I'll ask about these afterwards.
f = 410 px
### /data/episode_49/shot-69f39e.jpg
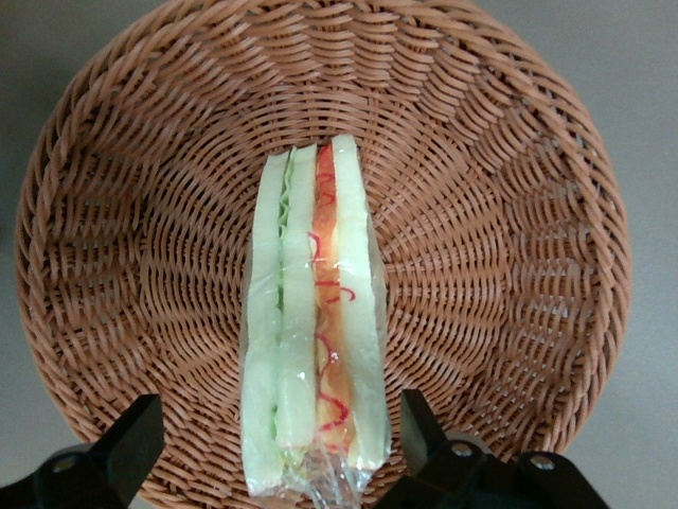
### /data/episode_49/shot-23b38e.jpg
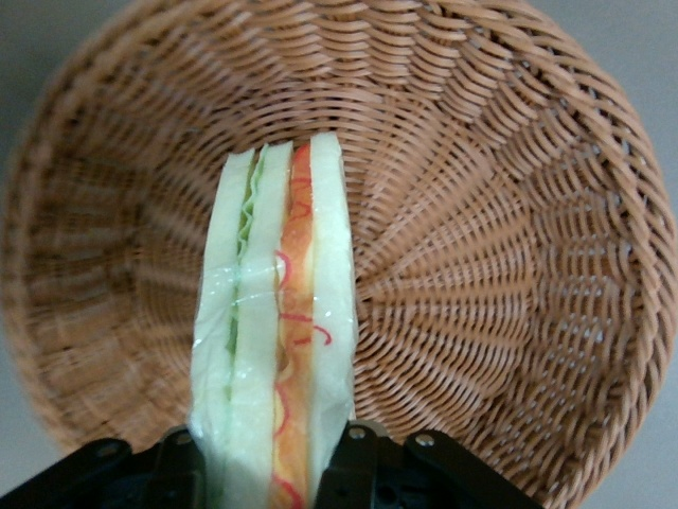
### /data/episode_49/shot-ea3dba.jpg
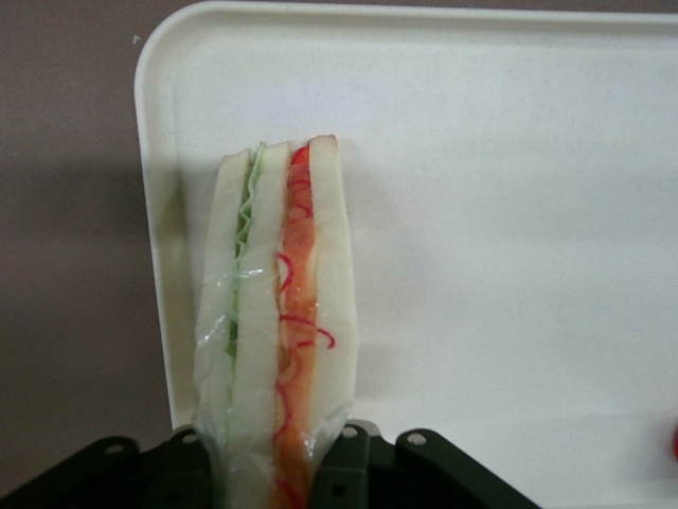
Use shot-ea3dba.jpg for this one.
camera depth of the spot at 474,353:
20.3 cm
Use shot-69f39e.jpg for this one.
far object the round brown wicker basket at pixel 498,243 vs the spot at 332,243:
The round brown wicker basket at pixel 498,243
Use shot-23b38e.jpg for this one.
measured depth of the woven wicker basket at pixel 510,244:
20.7 cm
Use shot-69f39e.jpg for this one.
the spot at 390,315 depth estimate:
23.7 cm
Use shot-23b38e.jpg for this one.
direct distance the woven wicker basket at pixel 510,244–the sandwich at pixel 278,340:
14.1 cm
